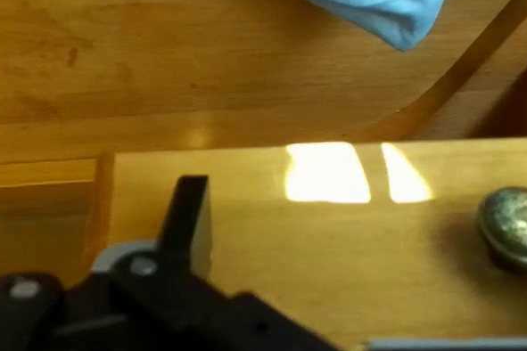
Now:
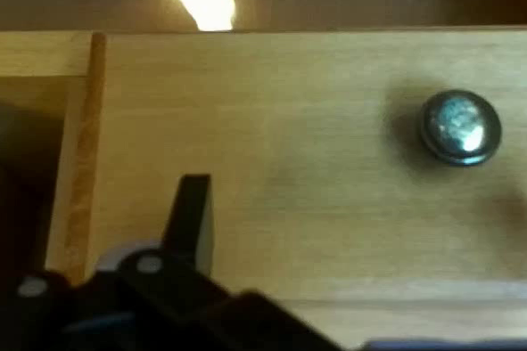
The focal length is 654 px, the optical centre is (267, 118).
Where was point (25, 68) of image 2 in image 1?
hidden
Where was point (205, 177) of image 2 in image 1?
on the gripper
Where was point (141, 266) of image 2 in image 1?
on the gripper
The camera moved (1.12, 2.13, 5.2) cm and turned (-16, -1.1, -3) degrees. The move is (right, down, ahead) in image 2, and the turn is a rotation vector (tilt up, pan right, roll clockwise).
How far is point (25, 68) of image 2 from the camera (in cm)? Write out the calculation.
Match in image 1: hidden, so can't triangulate
Estimated depth ≈ 22.6 cm
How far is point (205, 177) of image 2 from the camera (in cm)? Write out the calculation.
Match in image 1: it moves with the camera, so can't triangulate
Estimated depth ≈ 15.2 cm
